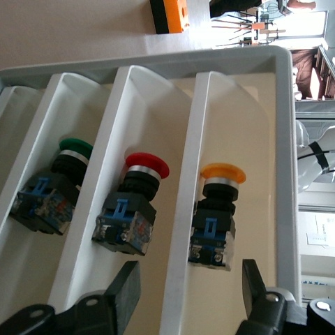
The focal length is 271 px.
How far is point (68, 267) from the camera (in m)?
0.164
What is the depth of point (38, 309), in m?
0.105
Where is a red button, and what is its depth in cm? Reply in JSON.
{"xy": [140, 202], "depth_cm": 19.8}
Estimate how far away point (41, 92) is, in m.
0.262
